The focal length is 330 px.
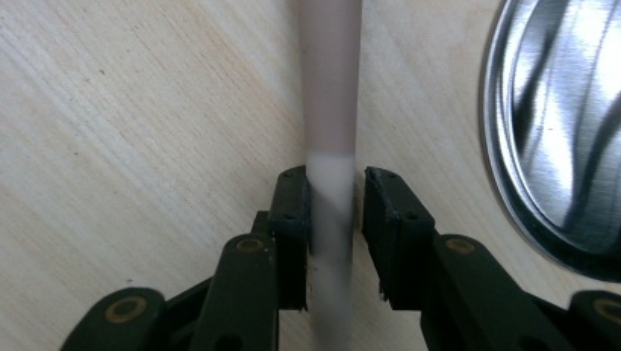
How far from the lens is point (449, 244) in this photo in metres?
0.07

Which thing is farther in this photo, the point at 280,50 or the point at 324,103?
the point at 280,50

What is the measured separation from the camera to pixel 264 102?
10.5cm

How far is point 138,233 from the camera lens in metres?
0.11

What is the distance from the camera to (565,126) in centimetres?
11.6

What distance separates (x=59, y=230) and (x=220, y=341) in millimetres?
85

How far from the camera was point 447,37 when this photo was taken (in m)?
0.11

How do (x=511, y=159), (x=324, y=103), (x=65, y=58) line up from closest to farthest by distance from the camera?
1. (x=324, y=103)
2. (x=65, y=58)
3. (x=511, y=159)

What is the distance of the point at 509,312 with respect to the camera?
54 millimetres

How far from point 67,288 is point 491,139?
5.93 inches

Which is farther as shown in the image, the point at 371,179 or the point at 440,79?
the point at 440,79

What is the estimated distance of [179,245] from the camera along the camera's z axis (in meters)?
0.11

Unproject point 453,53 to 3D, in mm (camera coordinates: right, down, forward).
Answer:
(48, -41, 111)

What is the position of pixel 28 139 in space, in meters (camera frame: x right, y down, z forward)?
(-0.085, -0.011, 0.097)

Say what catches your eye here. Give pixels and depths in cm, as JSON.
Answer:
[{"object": "stick", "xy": [329, 83], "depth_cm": 7.3}]

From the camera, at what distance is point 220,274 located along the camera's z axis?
61 mm

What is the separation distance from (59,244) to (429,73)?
0.13m

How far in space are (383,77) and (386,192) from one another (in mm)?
45
